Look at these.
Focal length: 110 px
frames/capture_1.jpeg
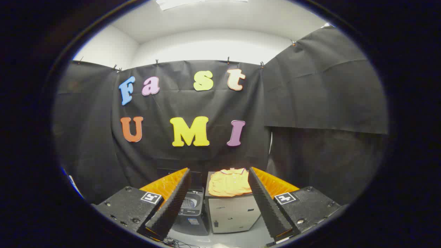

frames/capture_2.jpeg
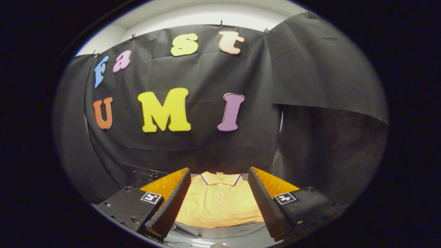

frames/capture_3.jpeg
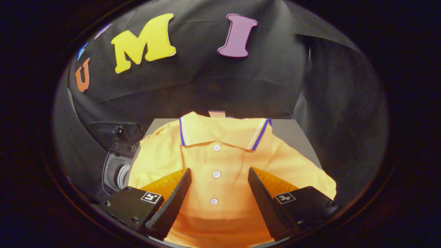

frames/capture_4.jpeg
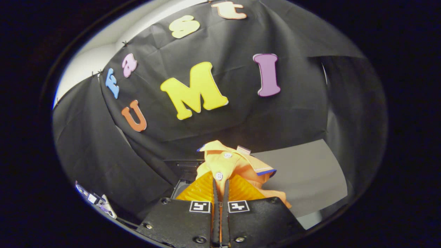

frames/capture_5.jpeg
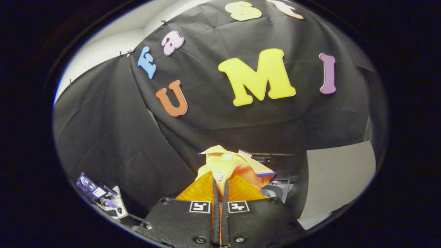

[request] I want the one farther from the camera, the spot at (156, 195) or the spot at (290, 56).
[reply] The spot at (156, 195)
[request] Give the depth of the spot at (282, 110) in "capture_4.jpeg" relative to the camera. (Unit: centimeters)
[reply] ~61.7 centimetres
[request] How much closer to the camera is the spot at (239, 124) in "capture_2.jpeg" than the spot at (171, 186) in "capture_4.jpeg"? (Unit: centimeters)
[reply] 35.4 centimetres
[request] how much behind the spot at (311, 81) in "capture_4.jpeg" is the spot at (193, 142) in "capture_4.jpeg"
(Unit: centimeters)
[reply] ~35.7 centimetres
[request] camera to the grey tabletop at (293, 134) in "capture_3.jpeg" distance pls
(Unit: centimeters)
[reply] ~23.4 centimetres
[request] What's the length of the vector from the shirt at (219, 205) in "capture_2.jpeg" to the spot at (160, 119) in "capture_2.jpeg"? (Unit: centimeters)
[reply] ~69.6 centimetres
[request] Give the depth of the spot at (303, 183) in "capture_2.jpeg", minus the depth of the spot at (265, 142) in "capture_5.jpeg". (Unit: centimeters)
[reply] -29.2 centimetres
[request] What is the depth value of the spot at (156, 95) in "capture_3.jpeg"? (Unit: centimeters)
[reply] ~54.7 centimetres
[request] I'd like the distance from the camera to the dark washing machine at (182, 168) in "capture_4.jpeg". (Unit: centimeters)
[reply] ~53.3 centimetres
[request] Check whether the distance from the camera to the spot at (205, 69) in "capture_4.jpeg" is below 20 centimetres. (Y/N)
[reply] N
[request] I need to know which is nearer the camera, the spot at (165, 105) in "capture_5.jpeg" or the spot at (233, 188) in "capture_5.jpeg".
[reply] The spot at (233, 188) in "capture_5.jpeg"
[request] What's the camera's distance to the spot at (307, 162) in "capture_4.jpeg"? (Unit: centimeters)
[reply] ~41.0 centimetres
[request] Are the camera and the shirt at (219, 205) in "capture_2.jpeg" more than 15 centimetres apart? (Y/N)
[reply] Y
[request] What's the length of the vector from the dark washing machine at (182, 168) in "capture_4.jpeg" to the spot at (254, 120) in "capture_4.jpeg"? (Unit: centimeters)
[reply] ~52.7 centimetres
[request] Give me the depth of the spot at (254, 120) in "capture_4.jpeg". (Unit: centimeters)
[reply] ~68.0 centimetres
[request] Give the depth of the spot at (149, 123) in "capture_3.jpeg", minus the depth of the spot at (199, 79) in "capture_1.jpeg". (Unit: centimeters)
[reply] -39.2 centimetres
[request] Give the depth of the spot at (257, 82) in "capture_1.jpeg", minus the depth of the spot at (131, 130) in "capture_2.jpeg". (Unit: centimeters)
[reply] 41.2 centimetres
